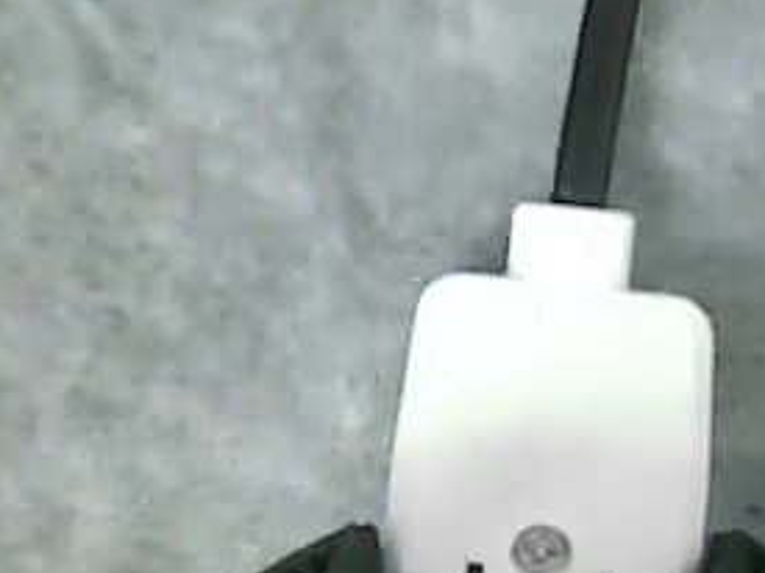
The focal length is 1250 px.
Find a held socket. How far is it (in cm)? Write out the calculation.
Position in the image: (554, 415)
Endpoints: (388, 488), (704, 520)
Apparent size = √((704 − 388)² + (520 − 488)²) = 318 px
Actual size ≈ 3.0 cm
Depth = focal length × actual size / apparent size = 1250 × 3.0 / 318 = 11.8 cm
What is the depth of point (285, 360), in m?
0.134
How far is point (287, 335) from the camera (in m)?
0.133
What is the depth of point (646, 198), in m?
0.129
